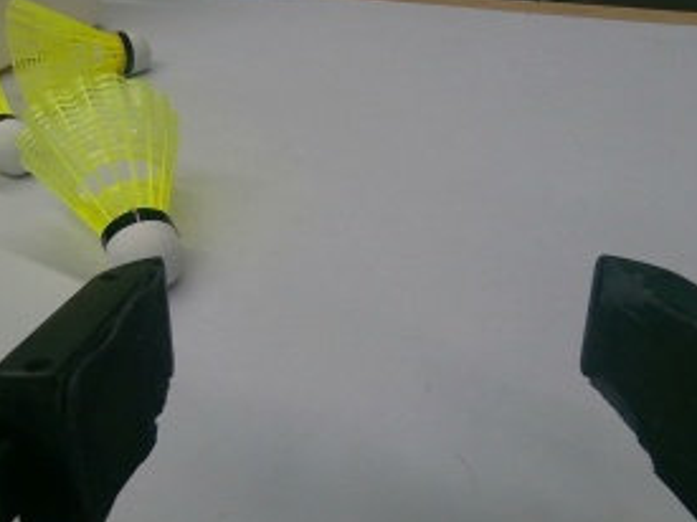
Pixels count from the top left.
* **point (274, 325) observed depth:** 7 inches
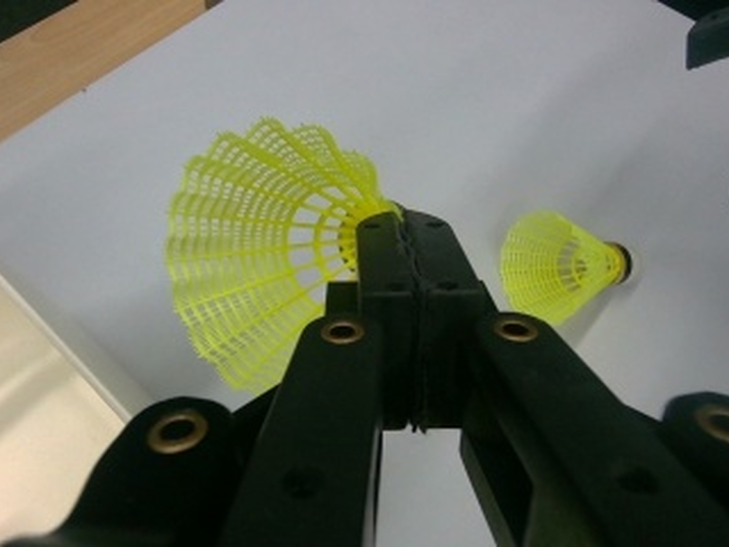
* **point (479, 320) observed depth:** 3 inches
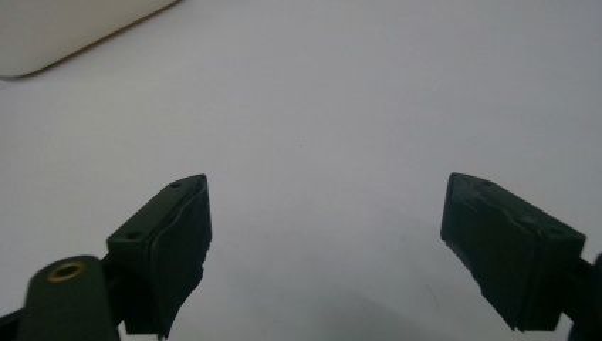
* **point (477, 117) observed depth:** 8 inches
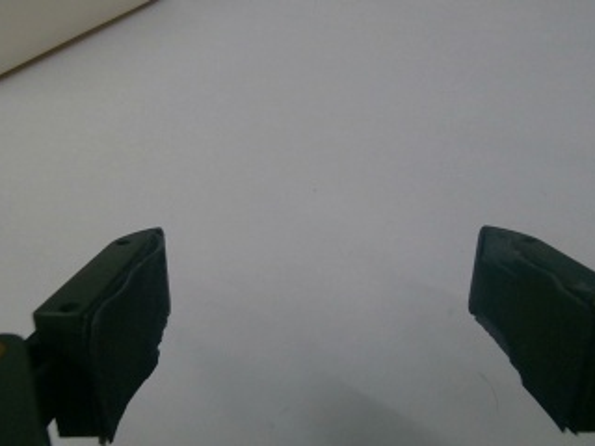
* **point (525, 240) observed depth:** 3 inches
